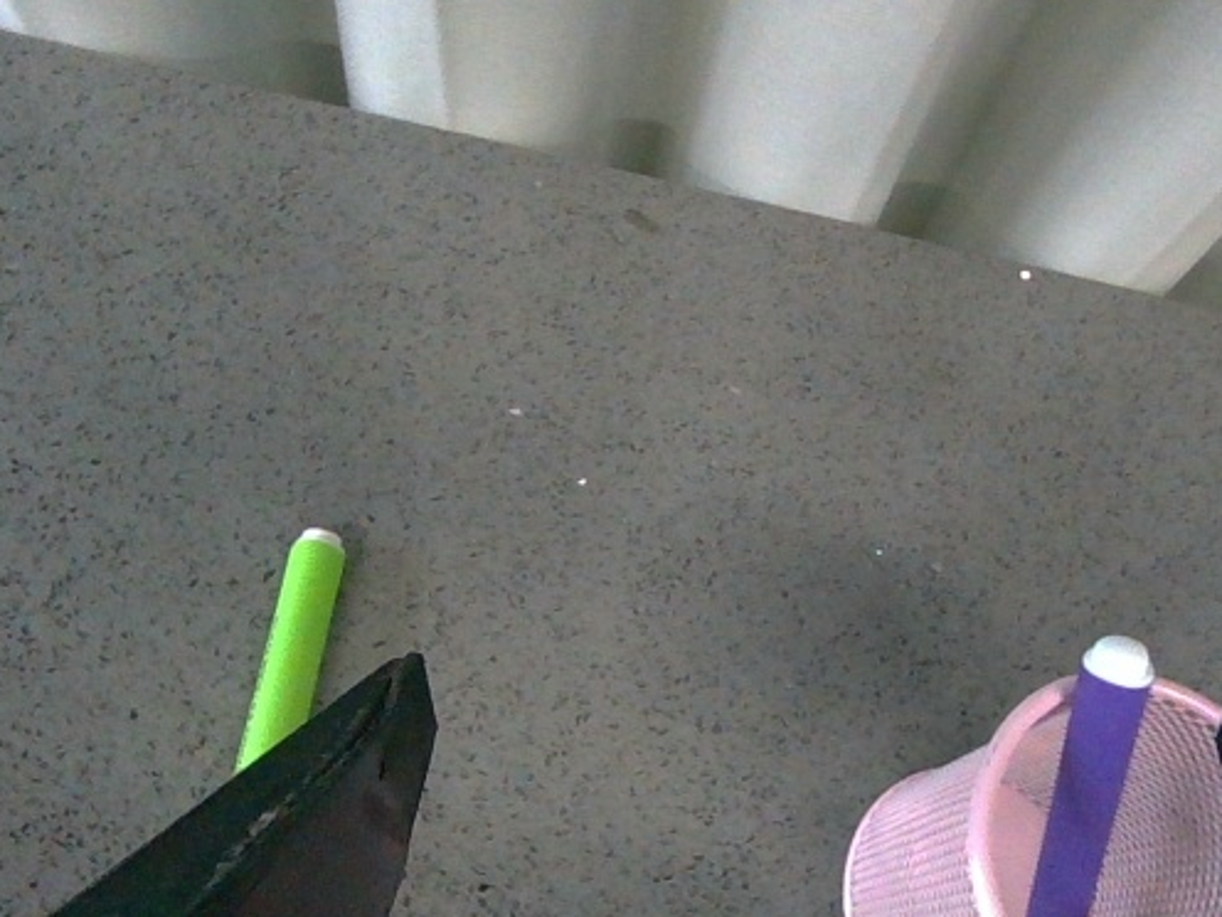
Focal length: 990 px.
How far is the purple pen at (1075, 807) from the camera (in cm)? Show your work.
Physical size ≈ 1.4 cm
Edge pixels: (1051, 801), (1115, 817)
Apparent size = √((1115 - 1051)² + (817 - 801)²) = 66 px
Distance from the camera = focal length · physical size / apparent size = 990 · 1.4 / 66 = 21.0 cm
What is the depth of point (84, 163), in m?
0.36
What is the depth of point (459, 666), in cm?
29.7
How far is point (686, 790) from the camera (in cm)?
29.5
